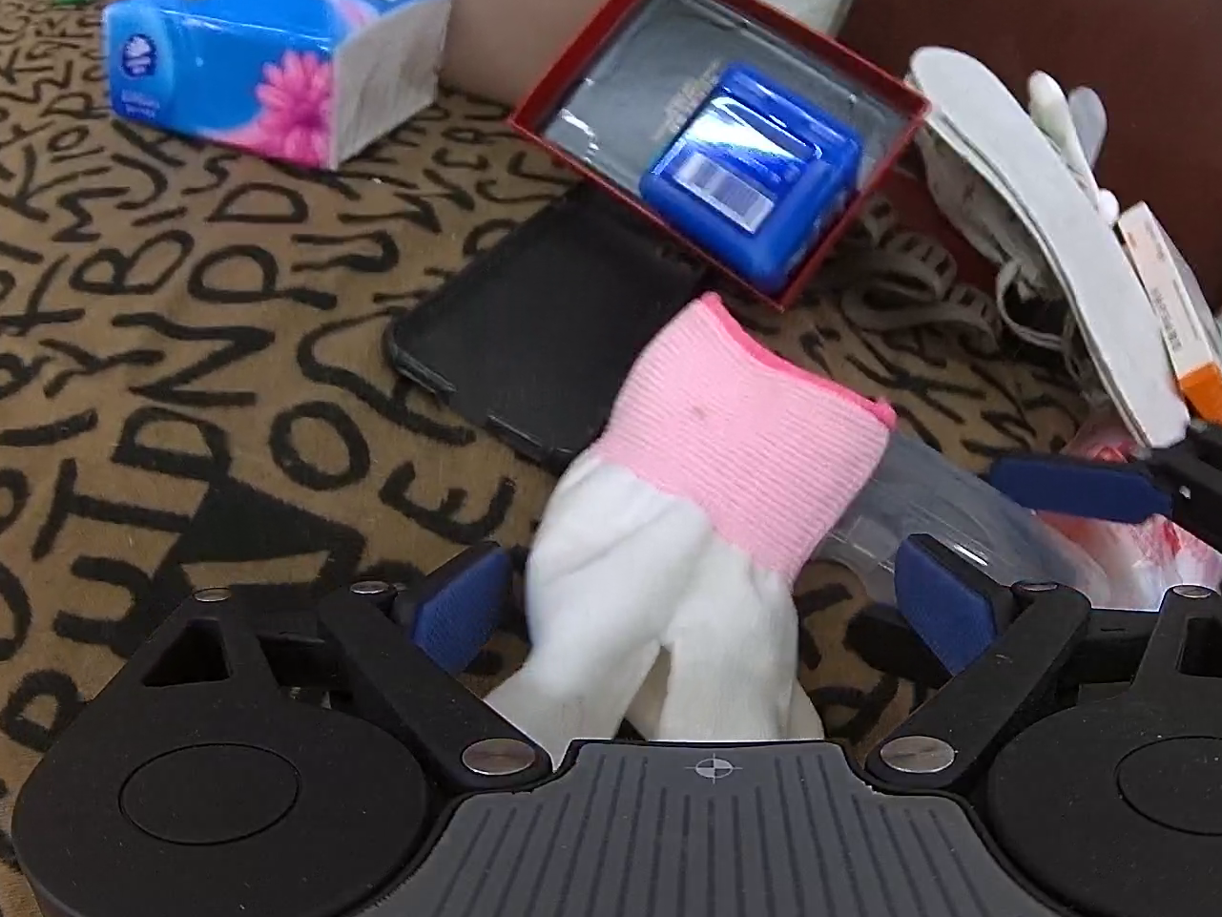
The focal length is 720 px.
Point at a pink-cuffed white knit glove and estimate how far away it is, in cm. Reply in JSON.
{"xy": [676, 537], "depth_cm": 14.7}
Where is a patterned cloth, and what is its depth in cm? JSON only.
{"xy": [156, 390], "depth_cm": 15.2}
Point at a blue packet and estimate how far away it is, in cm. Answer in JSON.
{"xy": [755, 176], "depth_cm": 21.6}
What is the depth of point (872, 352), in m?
0.28
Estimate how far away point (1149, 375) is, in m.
0.25
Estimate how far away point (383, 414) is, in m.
0.18
